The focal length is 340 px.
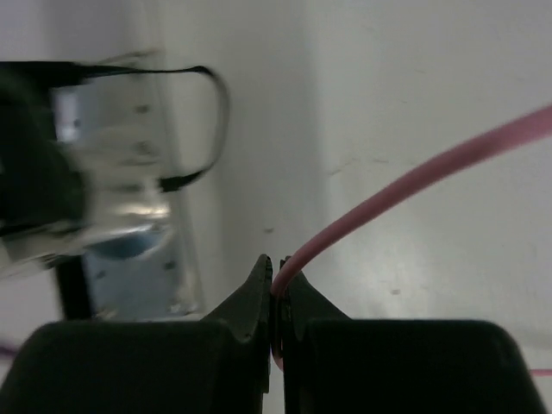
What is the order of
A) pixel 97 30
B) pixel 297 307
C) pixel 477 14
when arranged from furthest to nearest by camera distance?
pixel 97 30 > pixel 477 14 > pixel 297 307

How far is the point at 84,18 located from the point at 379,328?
30.1 cm

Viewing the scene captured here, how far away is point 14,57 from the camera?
0.836ft

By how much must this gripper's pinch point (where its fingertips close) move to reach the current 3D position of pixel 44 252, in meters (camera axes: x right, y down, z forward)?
(-0.101, -0.005, 0.002)

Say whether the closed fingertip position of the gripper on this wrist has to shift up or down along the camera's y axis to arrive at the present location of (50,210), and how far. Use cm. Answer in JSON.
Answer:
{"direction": "up", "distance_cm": 2.4}

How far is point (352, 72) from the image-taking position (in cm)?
22.6

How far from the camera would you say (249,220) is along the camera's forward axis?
0.24 m

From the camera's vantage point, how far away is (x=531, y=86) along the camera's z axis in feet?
0.69

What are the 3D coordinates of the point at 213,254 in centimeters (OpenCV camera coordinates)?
(-4.6, 3.1, 25.0)

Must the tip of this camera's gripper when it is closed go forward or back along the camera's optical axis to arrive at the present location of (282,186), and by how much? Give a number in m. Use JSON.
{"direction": "forward", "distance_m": 0.090}

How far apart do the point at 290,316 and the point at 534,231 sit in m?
0.21

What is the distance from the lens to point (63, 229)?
15.5cm

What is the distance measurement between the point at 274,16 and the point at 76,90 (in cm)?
15.4

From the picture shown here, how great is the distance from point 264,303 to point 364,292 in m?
0.16

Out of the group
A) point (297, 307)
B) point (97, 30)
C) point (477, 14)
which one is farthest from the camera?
point (97, 30)

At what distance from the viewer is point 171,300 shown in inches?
9.96

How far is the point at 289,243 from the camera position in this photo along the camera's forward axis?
0.790 ft

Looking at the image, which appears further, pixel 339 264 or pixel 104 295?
pixel 104 295

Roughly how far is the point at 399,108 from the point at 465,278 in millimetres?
121

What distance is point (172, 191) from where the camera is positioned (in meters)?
0.25

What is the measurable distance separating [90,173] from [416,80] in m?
0.21

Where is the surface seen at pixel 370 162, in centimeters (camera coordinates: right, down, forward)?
(6.3, -3.3, 22.8)

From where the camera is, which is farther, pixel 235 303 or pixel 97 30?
pixel 97 30

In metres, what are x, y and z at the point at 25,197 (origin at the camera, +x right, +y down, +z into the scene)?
(-0.094, -0.005, 0.127)

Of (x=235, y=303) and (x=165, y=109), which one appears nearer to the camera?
(x=235, y=303)

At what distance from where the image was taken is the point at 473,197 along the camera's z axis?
0.22 metres

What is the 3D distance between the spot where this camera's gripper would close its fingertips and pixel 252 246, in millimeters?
98
